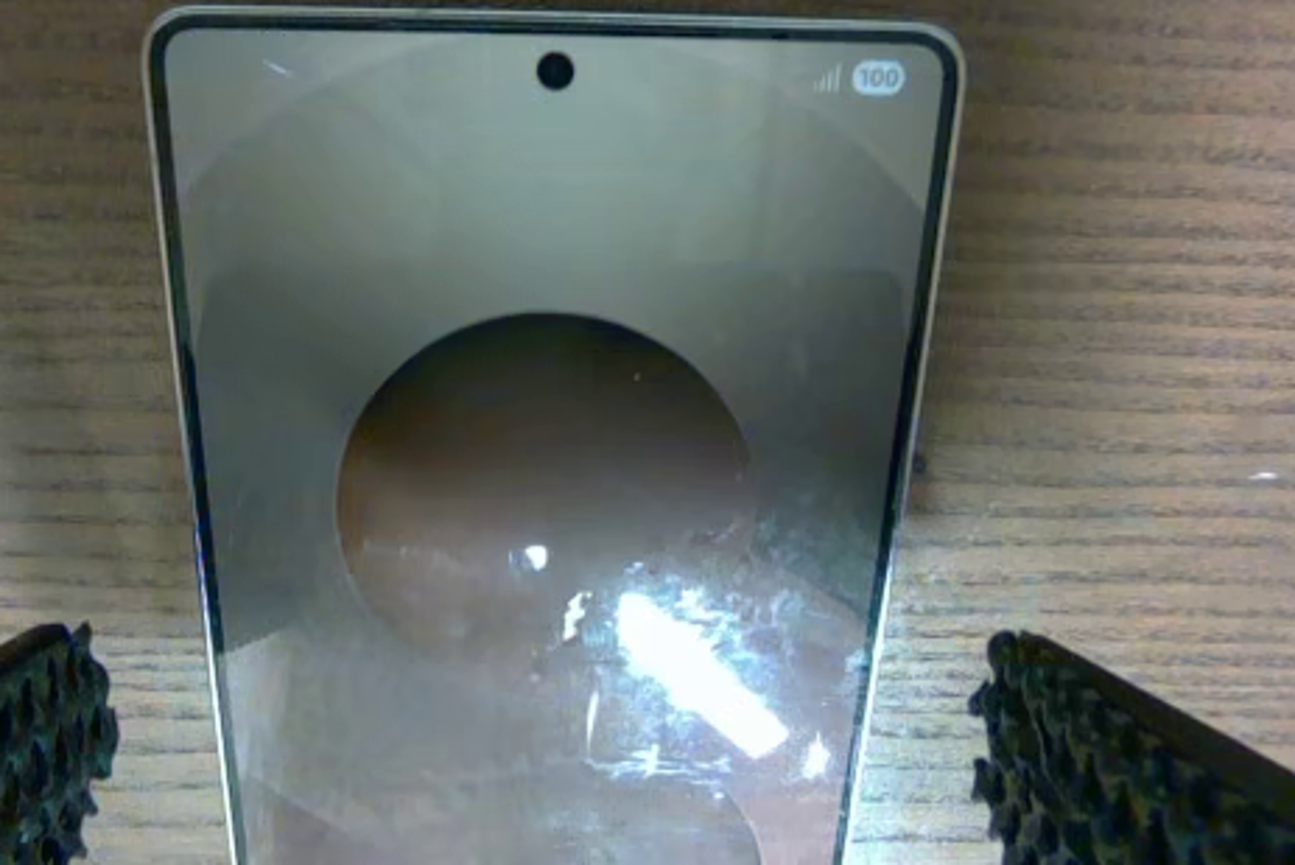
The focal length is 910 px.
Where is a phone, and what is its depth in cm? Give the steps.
Position in the image: (549, 233)
Edge pixels: (185, 435), (910, 435)
Size in pixels = 910 - 185 = 725 px
Actual size ~ 7.8 cm
Depth = focal length * actual size / size in pixels = 910 * 7.8 / 725 = 9.8 cm
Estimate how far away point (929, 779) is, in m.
0.12
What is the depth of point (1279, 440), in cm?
11.0
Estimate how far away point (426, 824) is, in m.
0.12
